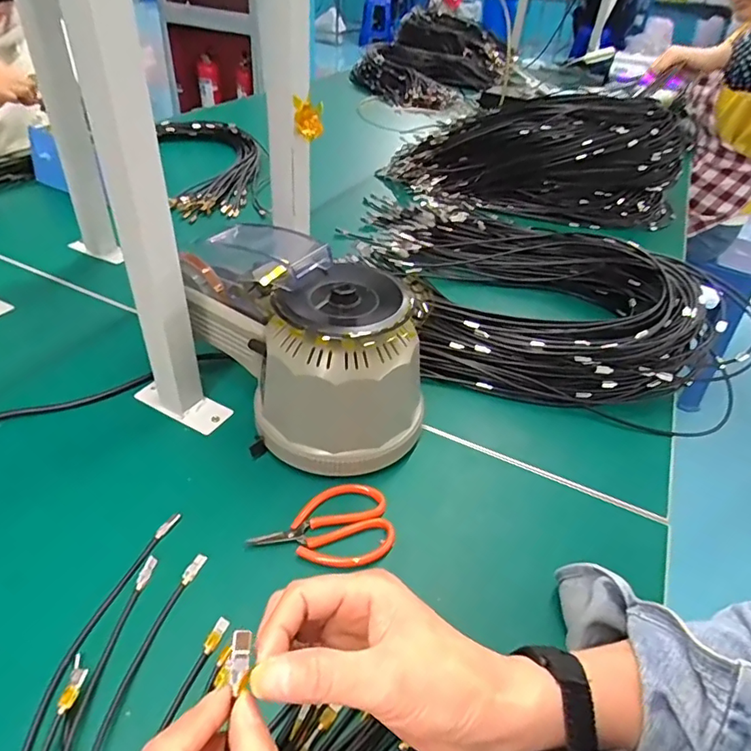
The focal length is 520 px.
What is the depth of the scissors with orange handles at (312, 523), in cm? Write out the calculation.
Endpoints: (247, 545), (386, 502)
Real size ≈ 11.8 cm
Size in the image = √((386 - 247)² + (545 - 502)²) = 145 px
Depth = focal length × real size / size in the image = 520 × 11.8 / 145 = 42.3 cm
